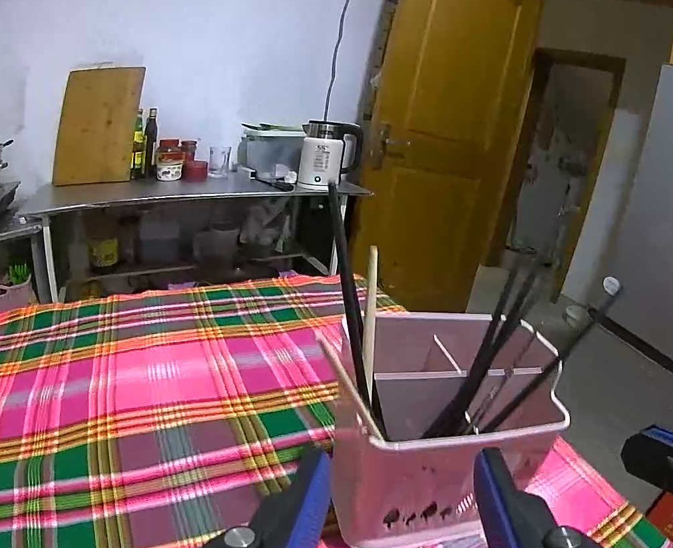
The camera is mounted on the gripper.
- Less than 200 centimetres between the lens and the spot at pixel <119, 223>? Return a boolean.
- True
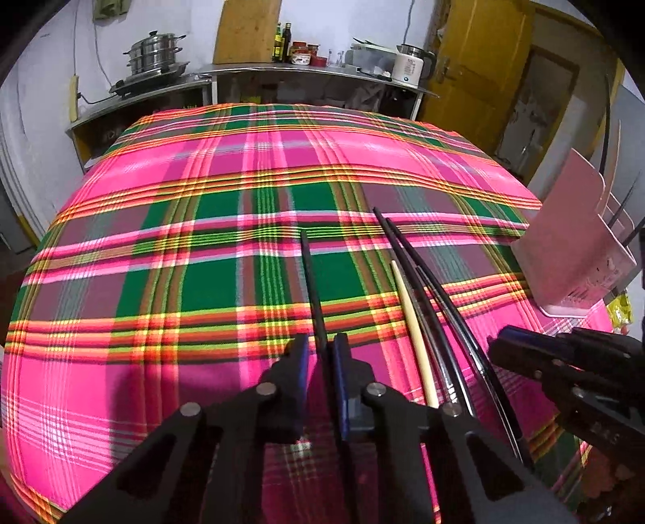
- Less than 8.3 centimetres between the lens and the spot at pixel <501, 282>? Return a boolean.
- False
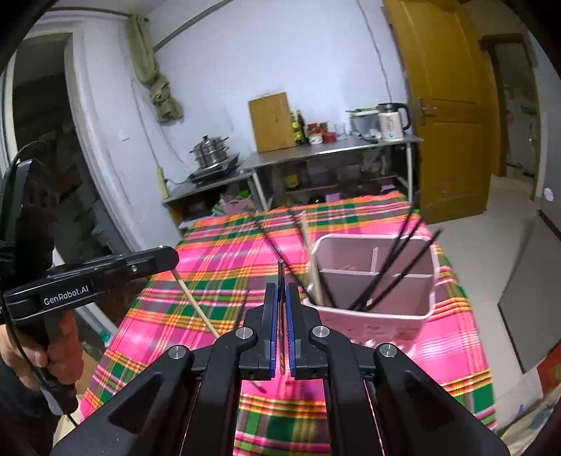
- Less than 90 centimetres between the lens and the spot at pixel <184, 140>? Return a boolean.
- False
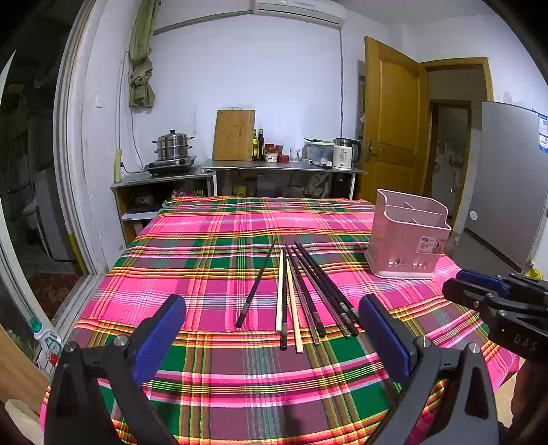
- Less than 80 centimetres between the lens and the spot at pixel <261, 172>? Return a boolean.
- False
